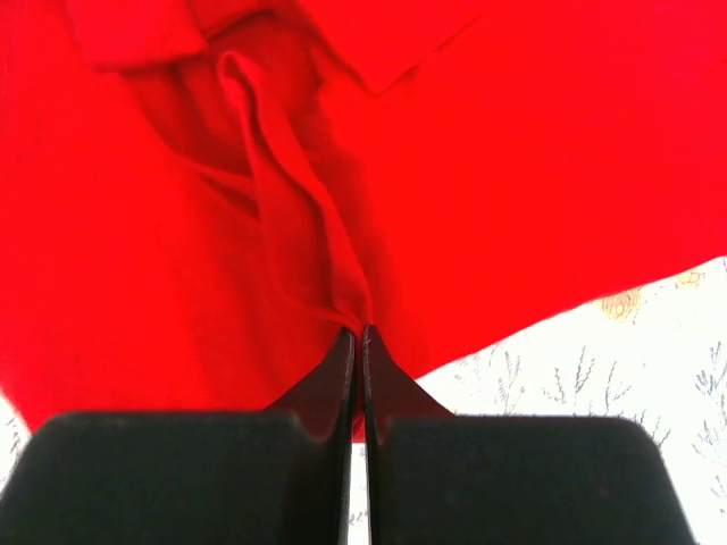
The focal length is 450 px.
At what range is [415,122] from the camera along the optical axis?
180mm

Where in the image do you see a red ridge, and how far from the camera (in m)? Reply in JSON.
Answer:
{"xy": [295, 216], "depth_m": 0.161}

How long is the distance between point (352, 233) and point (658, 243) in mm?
133

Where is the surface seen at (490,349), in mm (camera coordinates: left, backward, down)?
(-60, -212, 34)

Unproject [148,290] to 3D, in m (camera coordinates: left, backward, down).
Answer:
(0.086, -0.176, 0.005)

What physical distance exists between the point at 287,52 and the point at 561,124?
0.387 feet

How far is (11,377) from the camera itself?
0.17m

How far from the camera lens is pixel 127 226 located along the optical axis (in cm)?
17.3

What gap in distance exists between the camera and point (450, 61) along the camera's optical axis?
0.18 m

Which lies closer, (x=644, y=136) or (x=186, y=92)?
(x=186, y=92)

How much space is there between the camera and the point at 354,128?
17.4 cm

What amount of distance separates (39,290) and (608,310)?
249 millimetres

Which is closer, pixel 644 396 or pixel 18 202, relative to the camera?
pixel 18 202

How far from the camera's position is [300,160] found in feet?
0.52

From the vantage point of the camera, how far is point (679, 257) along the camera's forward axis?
193 mm

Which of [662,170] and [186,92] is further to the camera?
[662,170]

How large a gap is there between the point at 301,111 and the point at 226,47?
38 millimetres

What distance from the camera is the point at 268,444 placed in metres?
0.03
